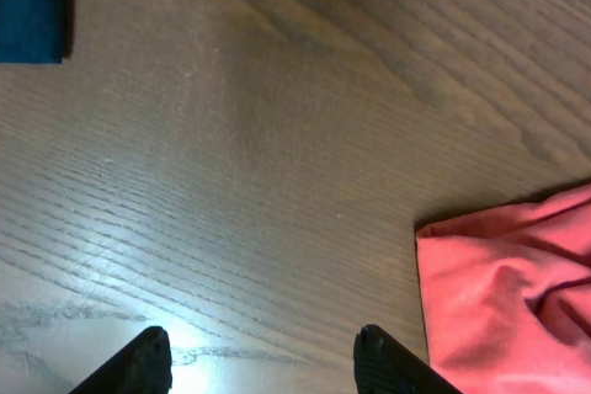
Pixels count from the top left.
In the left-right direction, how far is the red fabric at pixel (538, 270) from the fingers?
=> 17.4 centimetres to the right, approximately.
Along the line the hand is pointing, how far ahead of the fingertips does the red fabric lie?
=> 13.6 centimetres more.
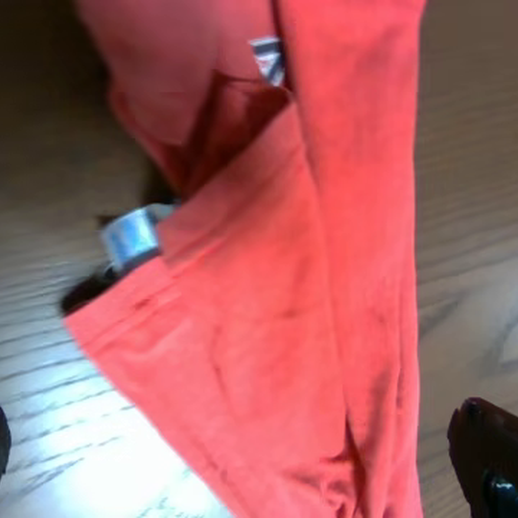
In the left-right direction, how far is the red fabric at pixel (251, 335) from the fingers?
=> 0.8 centimetres to the right, approximately.
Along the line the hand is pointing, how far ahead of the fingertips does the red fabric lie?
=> 7.3 centimetres more.
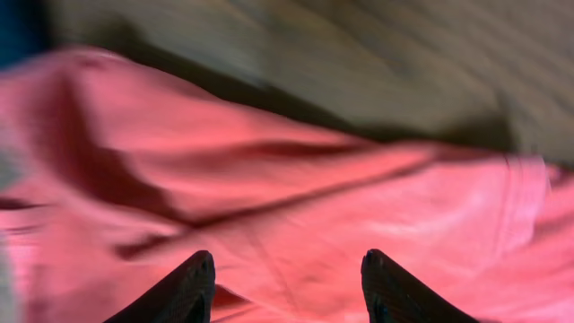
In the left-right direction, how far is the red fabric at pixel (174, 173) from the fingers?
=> 6.8 centimetres to the left, approximately.
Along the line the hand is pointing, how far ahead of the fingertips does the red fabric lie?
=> 8.2 centimetres more.
